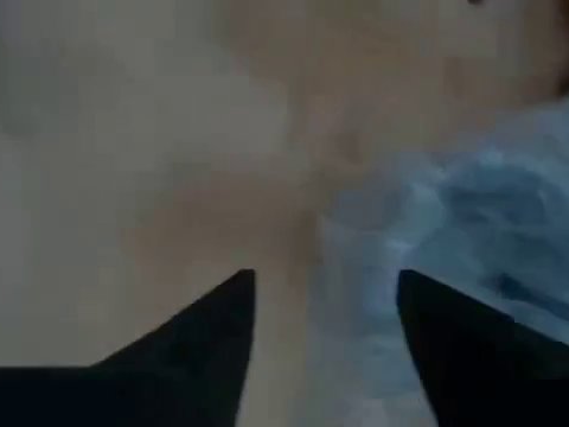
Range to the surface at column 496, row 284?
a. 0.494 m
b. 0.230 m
b.
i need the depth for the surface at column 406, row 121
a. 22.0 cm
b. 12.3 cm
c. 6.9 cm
a.
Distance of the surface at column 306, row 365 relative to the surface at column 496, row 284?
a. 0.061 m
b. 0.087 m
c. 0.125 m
c.
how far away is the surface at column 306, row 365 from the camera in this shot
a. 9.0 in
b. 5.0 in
a.
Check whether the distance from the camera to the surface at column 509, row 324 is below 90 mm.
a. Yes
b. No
a.
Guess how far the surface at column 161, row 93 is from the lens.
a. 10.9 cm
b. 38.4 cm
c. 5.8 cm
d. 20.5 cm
d.
